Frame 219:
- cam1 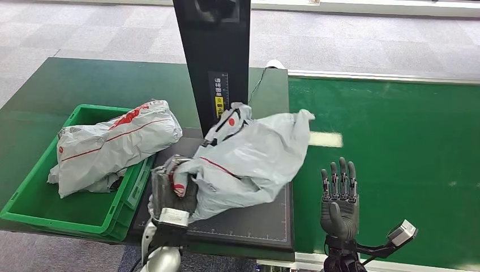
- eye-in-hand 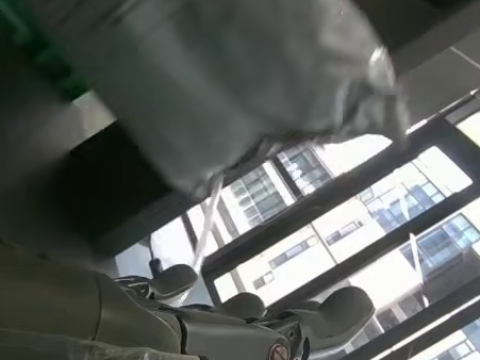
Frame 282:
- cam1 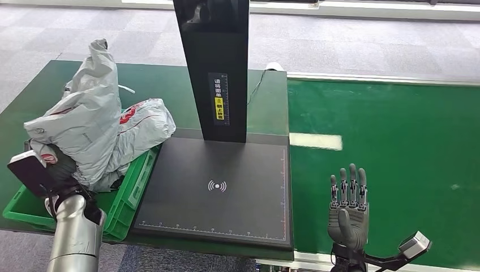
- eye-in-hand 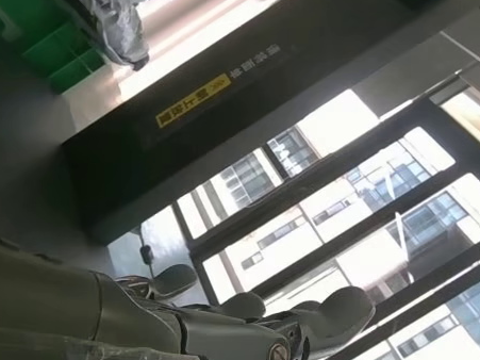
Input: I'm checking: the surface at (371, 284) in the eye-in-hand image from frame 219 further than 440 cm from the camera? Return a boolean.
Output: False
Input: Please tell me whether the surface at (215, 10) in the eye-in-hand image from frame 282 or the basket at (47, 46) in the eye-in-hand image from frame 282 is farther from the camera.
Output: The surface at (215, 10) in the eye-in-hand image from frame 282.
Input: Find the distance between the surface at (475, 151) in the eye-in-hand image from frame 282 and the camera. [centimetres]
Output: 306 cm.
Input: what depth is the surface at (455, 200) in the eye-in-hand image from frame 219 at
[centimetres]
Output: 304 cm.
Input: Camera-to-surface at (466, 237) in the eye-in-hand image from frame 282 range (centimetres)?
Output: 289 cm.
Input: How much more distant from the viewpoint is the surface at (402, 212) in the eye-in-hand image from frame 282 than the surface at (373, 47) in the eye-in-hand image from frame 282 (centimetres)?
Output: 270 cm.
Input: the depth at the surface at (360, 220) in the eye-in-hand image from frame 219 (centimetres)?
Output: 333 cm.
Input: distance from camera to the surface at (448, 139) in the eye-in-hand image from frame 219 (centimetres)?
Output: 325 cm.
